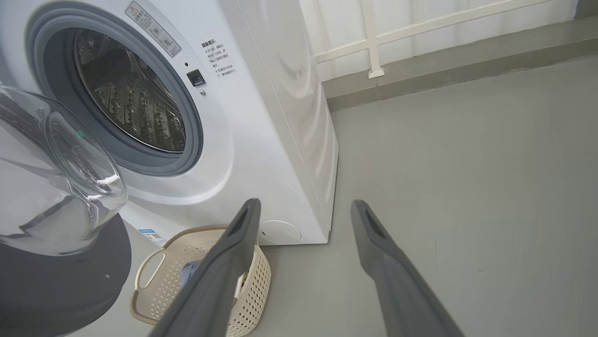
3D dist the point at [529, 176] to the basket at [259, 276] (inches)	25.7
sensor-to-white railing at [373, 42] distance (inches)	38.8
the basket at [259, 276] z distance from camera (inches)	19.1
Euclidean distance the white railing at [373, 42] to the point at [453, 207] (inches)	30.7
the point at [166, 115] camera depth (inches)	23.3
depth to the point at [453, 207] (inches)	21.0
